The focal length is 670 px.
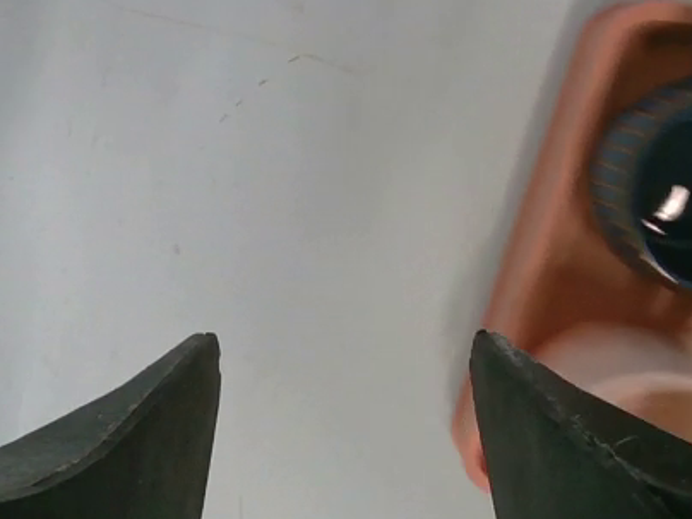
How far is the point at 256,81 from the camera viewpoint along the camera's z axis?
0.331m

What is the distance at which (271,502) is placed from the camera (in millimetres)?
369

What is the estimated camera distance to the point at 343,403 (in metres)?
0.352

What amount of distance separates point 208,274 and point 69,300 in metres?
0.082

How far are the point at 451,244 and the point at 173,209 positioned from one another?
143 mm

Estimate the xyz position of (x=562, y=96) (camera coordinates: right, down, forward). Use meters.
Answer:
(0.098, -0.074, 0.304)

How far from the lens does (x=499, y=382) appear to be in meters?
0.123

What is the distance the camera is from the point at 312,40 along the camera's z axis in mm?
323

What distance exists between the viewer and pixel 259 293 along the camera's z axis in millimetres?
349

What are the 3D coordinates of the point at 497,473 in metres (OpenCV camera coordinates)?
(0.029, 0.040, 0.125)

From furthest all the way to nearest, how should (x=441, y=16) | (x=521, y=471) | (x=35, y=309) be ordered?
(x=35, y=309) > (x=441, y=16) > (x=521, y=471)

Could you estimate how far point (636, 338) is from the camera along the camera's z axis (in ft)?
0.812

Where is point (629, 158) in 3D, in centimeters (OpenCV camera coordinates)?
(10.2, -3.6, 23.9)

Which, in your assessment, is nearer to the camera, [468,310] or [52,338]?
[468,310]

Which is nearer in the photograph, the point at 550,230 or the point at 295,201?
the point at 550,230

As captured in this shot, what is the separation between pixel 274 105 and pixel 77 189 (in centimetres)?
11.6

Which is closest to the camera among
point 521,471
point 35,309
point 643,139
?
point 521,471

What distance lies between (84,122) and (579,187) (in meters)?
0.247

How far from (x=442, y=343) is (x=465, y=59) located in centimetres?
13.8

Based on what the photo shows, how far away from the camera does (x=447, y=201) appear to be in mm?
326

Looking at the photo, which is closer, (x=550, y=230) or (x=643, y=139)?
(x=643, y=139)

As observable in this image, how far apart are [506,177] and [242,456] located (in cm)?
20.4

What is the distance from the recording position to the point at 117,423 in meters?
0.093
